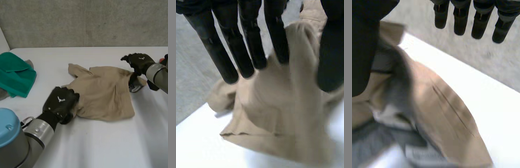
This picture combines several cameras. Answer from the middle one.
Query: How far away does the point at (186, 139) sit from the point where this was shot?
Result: Its depth is about 41.8 centimeters.
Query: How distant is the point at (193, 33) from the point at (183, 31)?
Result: approx 3.9 centimeters
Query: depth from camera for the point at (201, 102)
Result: I'd estimate 68.4 centimeters.
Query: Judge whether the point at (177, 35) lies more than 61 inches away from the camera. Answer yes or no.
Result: No.
